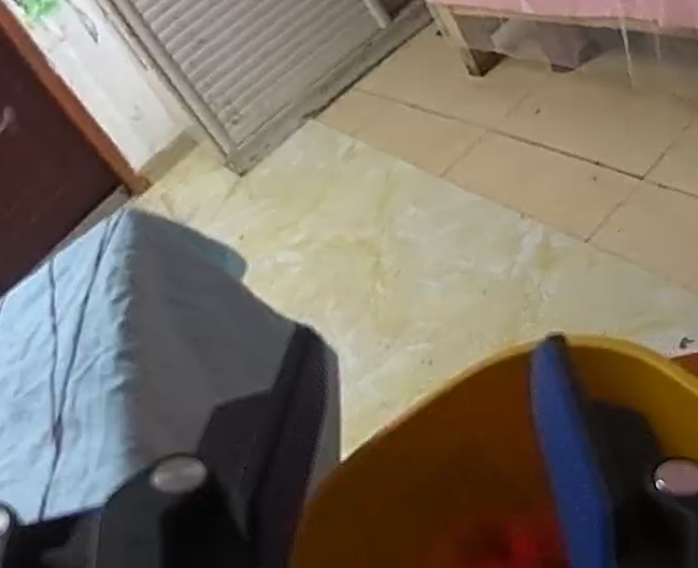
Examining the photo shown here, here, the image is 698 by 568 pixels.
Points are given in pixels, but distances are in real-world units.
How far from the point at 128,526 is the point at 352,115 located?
2.091 metres

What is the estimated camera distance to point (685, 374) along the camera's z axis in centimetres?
24.0

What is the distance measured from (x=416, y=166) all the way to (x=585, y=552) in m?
1.654

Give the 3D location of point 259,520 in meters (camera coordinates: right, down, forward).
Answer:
(-0.012, 0.030, 0.080)

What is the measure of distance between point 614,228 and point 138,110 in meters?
2.053

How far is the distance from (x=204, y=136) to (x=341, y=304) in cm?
101.5

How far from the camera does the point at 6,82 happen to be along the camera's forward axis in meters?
2.355

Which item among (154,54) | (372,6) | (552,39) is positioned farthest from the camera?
(372,6)

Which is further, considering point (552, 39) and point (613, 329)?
point (552, 39)

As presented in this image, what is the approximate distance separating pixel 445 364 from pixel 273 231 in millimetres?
818

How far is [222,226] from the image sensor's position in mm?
2055

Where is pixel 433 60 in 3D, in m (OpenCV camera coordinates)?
(0.269, -0.721, 2.049)

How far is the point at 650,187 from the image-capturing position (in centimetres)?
119.6

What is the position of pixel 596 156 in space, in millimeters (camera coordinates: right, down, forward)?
(530, -269, 1336)

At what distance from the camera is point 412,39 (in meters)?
2.259

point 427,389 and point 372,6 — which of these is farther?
point 372,6

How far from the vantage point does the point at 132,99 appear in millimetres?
2540

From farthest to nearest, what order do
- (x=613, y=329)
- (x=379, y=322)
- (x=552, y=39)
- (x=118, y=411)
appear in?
(x=552, y=39) > (x=379, y=322) > (x=613, y=329) > (x=118, y=411)

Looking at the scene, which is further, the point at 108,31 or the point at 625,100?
the point at 108,31

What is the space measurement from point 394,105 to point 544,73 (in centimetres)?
50.8

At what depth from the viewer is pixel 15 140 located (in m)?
2.448

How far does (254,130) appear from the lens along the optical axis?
220.1 centimetres

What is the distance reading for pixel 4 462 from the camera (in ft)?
0.880
